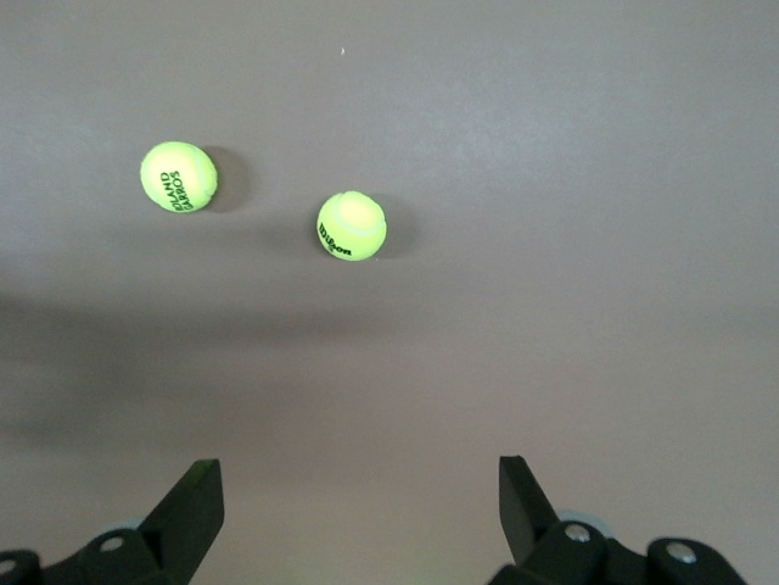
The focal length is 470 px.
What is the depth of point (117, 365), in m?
0.542
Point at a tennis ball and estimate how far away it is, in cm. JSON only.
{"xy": [177, 171], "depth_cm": 42.9}
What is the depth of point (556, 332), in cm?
52.4
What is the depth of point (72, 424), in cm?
56.0
